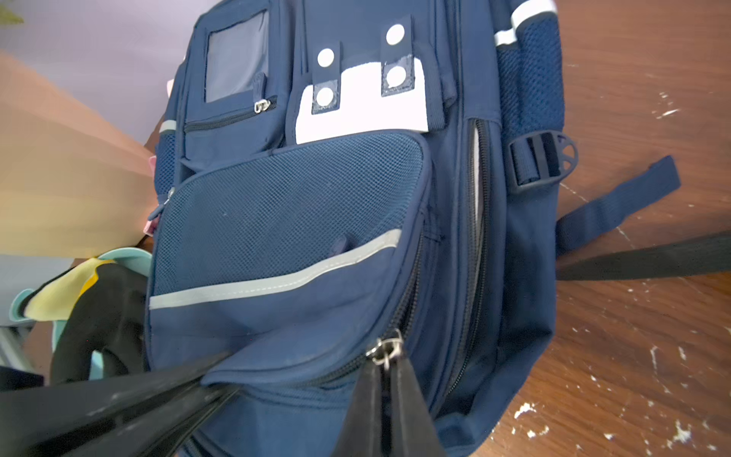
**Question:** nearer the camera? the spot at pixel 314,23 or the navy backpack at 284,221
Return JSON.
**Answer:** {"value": "navy backpack at 284,221"}

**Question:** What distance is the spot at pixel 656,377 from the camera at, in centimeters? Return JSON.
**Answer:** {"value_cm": 17.9}

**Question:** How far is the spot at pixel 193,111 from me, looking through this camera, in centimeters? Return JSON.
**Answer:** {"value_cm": 28.0}

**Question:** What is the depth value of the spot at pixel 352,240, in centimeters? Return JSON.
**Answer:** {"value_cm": 14.5}

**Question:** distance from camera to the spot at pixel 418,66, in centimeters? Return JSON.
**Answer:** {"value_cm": 17.6}

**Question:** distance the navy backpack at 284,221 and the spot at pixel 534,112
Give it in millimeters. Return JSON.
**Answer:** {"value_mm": 178}

